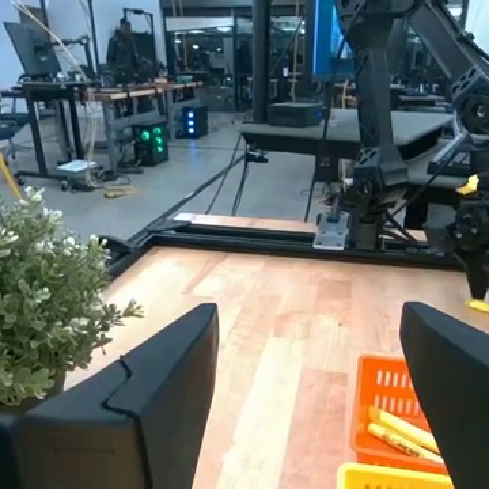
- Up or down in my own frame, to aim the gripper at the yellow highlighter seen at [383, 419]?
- down
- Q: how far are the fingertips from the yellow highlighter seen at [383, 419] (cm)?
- 31.0 centimeters
